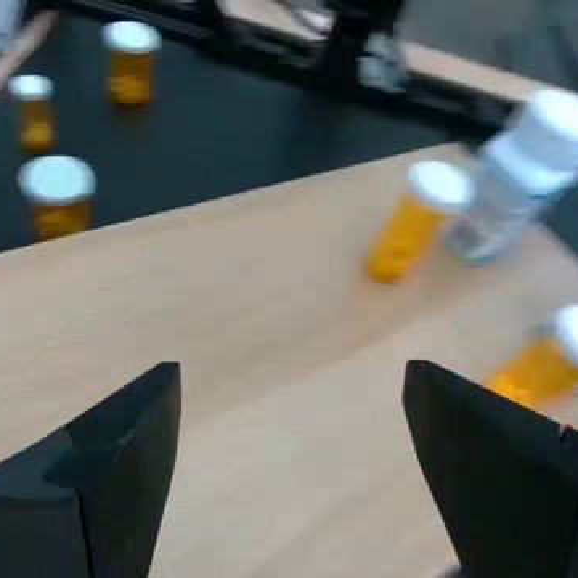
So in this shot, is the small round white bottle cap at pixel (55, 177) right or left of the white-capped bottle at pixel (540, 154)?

left

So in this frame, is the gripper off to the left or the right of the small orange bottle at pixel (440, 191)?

left

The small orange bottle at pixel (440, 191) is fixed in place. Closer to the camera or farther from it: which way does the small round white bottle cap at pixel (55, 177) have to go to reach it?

closer

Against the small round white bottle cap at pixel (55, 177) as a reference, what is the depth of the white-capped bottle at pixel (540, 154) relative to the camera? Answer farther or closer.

closer

